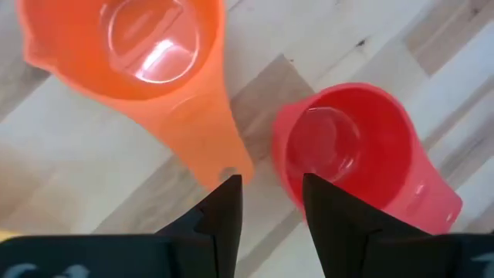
Up or down from the gripper's aim in the wrist cam: how far to the orange cup located at x=147, y=54 (meters)?
Answer:
A correction of 0.053 m up.
Would the red cup located at x=351, y=154 remain out ahead of the end effector after it moves 0.087 m forward?
Answer:
No
Side offset from my fingertips to the orange cup located at x=147, y=54 (meters)?
Answer:
Close to 0.075 m to the left.
Along the approach direction, how far must the gripper still advance to reach the orange cup located at x=147, y=54 (meters)?
Answer:
Roughly 0.071 m ahead of the tips.
Which way is the red cup located at x=351, y=154 from the fingertips, left or right, and how far (meters)?
Answer:
Should be 0.062 m to the right.
